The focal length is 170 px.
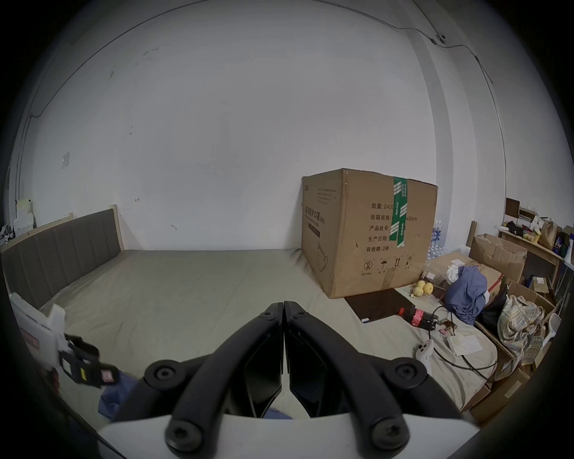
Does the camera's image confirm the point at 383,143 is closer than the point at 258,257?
No

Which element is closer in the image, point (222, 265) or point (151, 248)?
point (222, 265)

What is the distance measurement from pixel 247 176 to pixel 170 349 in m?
1.014

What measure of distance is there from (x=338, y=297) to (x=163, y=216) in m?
1.241

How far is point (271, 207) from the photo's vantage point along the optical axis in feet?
3.732

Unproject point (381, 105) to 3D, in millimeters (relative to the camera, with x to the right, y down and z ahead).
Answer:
(782, -1033, 1021)

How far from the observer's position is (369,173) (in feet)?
1.746

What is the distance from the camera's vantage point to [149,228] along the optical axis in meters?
1.032

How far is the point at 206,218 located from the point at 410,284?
1.303 m

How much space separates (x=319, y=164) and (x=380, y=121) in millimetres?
681

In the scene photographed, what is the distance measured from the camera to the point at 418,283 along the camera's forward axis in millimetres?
634

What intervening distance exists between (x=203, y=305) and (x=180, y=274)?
12.80 inches

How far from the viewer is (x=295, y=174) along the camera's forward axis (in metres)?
1.105

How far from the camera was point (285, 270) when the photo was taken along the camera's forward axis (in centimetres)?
88.3

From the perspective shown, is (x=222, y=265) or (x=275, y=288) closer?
(x=275, y=288)

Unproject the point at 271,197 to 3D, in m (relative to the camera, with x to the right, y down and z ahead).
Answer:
(-0.104, -0.221, 1.120)

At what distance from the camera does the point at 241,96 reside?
0.905 metres

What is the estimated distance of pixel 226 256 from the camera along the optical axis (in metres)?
1.034

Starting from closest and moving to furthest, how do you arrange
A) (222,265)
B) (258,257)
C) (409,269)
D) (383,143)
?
(409,269), (222,265), (258,257), (383,143)

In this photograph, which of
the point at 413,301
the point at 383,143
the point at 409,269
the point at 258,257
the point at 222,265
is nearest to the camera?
the point at 413,301

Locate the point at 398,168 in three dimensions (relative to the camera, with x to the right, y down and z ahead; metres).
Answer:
(0.945, -0.526, 1.190)

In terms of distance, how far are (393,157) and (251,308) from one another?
1.475 meters

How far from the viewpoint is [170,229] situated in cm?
106.5
